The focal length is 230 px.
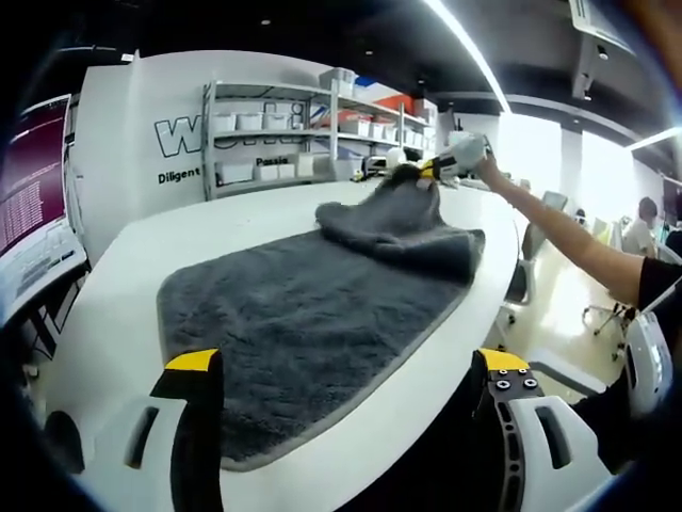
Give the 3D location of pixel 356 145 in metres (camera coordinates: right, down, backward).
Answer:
(0.181, -1.908, -3.611)

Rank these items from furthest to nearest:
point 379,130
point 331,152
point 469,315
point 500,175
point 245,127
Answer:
point 379,130
point 331,152
point 245,127
point 500,175
point 469,315

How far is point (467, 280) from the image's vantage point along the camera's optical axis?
0.961 ft

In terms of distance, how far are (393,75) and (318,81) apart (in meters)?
1.600

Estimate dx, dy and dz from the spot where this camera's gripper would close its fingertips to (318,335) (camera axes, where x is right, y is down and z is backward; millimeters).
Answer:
(-23, 23, -74)

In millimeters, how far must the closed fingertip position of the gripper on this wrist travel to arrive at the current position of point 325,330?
86

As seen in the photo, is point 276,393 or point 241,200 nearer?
point 276,393

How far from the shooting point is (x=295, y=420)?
11.9cm

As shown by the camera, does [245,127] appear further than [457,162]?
Yes

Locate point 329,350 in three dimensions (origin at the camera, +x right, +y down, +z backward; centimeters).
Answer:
(-1.4, 8.1, -18.1)

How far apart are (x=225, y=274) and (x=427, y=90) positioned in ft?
18.260

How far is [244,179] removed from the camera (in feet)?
7.537

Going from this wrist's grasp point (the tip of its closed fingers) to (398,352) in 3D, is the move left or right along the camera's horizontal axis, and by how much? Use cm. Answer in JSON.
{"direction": "right", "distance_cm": 4.9}

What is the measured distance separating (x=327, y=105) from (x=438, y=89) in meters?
2.875

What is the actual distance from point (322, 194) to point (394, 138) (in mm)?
3205

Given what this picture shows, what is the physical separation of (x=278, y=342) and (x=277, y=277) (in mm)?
125

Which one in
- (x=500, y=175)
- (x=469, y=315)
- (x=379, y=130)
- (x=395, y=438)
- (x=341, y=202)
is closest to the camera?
(x=395, y=438)

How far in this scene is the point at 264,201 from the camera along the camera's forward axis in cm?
86.4

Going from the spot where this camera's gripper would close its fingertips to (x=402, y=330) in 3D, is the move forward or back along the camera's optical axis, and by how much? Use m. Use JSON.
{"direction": "forward", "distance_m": 0.083}

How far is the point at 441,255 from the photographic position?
0.981ft

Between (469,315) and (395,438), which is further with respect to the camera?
(469,315)

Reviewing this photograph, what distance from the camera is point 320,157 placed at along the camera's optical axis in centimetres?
284.3

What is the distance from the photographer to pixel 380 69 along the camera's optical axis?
2996 millimetres

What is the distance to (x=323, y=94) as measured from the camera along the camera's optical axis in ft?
7.770

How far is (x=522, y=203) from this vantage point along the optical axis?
35.0 cm

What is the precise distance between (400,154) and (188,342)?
1.583 metres

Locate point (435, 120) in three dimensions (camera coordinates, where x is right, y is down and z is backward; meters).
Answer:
(2.230, -3.376, -4.594)
